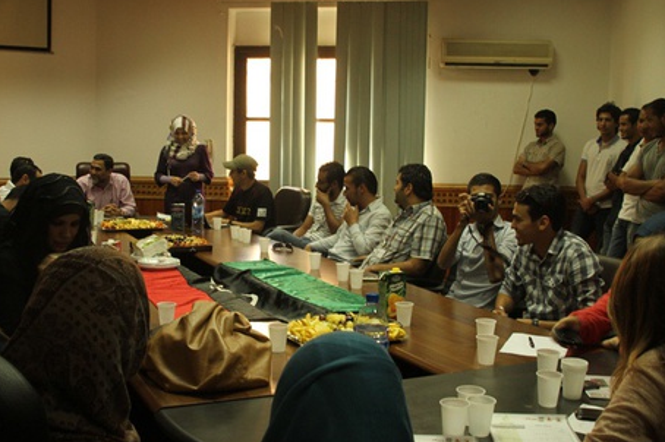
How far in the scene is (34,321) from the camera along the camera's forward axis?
4.76 ft

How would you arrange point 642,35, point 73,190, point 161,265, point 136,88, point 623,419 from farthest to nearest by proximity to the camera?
point 136,88 > point 642,35 > point 161,265 > point 73,190 > point 623,419

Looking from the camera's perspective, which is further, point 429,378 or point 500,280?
point 500,280

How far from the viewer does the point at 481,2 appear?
7.73 m

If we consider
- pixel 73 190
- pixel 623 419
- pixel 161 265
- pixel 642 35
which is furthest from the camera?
pixel 642 35

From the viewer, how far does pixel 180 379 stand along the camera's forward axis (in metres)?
2.09

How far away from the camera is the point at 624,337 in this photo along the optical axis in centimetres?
168

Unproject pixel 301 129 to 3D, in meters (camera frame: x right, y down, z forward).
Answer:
(-0.31, -0.90, 7.92)

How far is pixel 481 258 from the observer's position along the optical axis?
4.10 metres

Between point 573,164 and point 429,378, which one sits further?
point 573,164

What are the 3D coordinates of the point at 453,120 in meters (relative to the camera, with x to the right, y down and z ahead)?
(1.17, -0.97, 7.85)

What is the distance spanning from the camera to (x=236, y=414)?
197cm

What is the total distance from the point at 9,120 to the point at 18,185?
289cm

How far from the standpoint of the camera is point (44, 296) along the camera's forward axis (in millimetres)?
1474

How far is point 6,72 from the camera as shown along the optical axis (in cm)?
784

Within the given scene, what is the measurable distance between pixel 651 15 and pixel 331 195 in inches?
123

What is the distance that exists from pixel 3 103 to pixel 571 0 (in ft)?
18.3

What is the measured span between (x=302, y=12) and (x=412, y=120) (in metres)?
1.50

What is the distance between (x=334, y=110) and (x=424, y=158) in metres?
1.00

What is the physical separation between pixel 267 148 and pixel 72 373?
7.11 m

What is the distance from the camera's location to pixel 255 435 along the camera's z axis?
1.84 metres

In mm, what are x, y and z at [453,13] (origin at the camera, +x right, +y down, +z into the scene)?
(1151, -1979, 7766)

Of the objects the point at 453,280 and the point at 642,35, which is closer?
the point at 453,280
